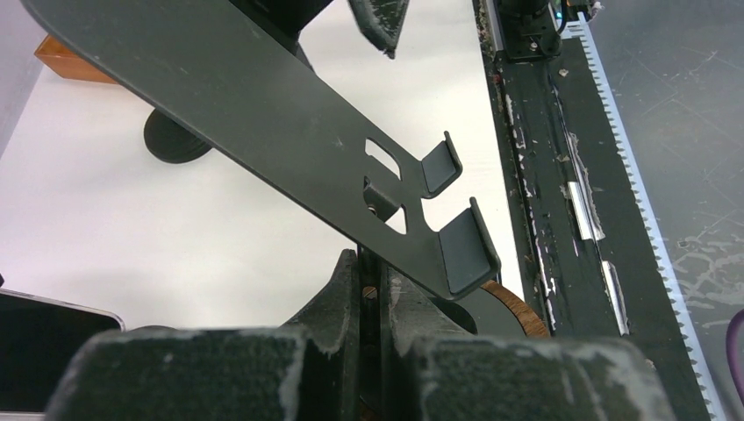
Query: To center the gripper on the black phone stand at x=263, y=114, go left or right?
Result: Going by the photo, left.
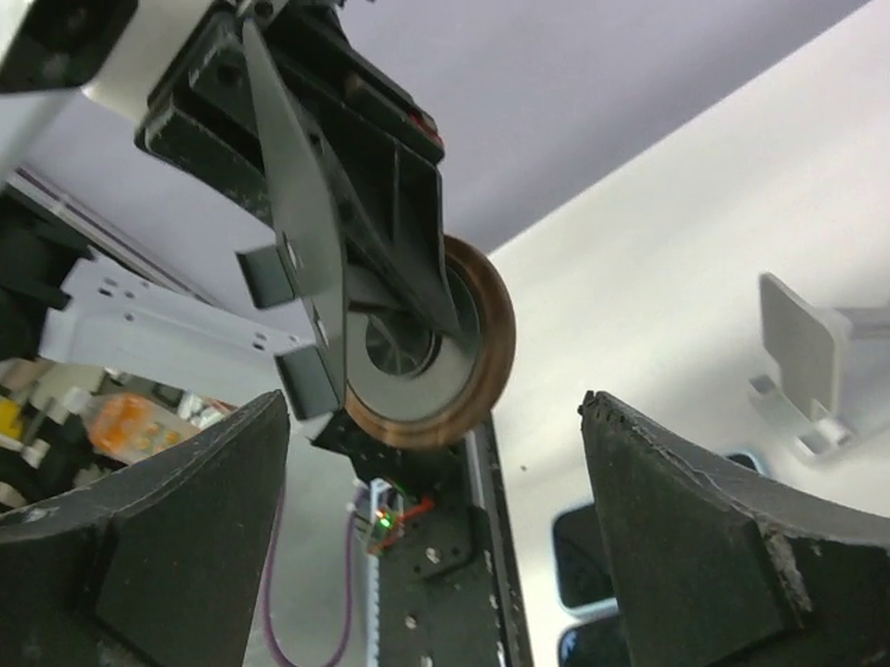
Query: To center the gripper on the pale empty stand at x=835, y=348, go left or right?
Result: Going by the photo, right.
